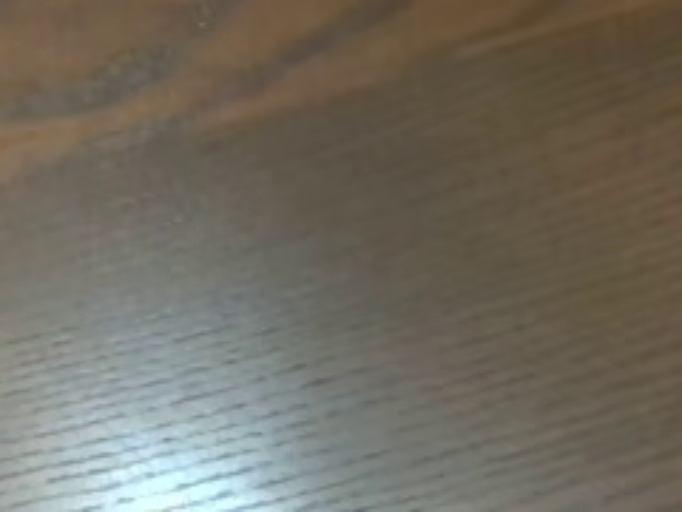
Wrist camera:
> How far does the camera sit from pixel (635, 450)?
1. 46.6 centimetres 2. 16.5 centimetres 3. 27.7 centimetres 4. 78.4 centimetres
3
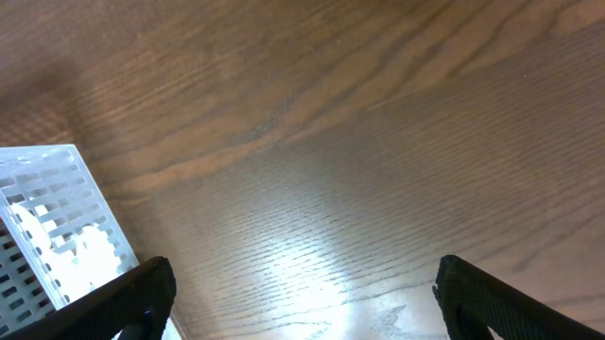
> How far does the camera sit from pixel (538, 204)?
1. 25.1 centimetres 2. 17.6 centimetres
1
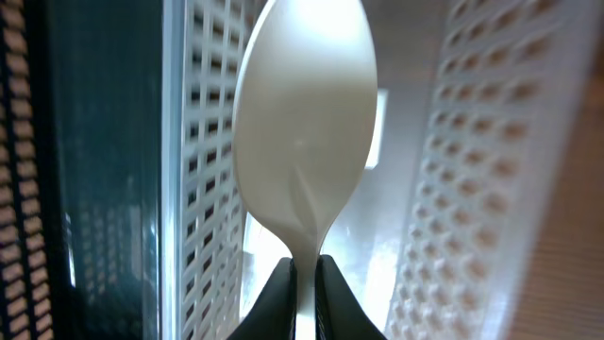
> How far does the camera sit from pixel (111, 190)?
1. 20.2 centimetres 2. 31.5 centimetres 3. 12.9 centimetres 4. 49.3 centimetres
1
